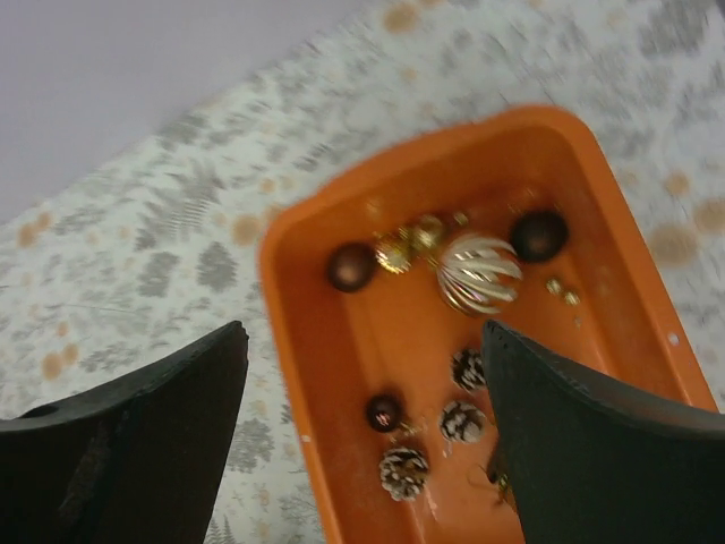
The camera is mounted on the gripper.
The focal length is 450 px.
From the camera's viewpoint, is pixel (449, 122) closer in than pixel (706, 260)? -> no
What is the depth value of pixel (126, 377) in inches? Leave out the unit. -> 3.8
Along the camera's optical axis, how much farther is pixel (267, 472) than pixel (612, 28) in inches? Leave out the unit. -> 3.1
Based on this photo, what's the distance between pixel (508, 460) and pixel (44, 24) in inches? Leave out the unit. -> 20.2
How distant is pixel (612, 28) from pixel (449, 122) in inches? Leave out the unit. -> 6.6
